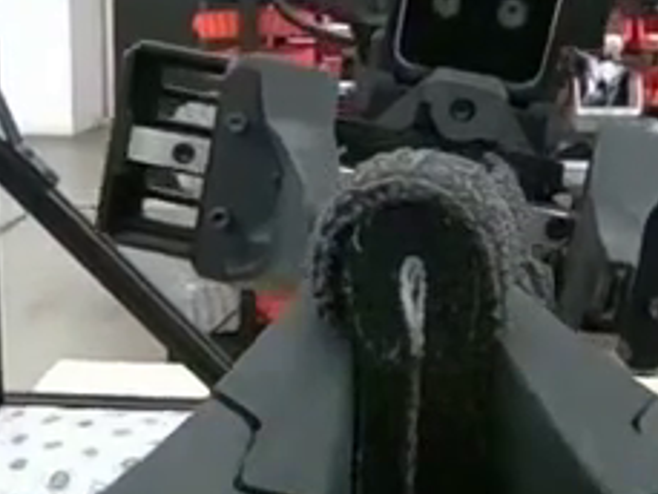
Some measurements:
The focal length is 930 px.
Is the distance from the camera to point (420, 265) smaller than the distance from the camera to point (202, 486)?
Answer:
No.
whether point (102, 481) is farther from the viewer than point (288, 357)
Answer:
Yes.
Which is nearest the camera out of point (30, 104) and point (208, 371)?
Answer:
Point (208, 371).
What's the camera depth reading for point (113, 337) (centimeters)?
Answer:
Approximately 313.4 cm.
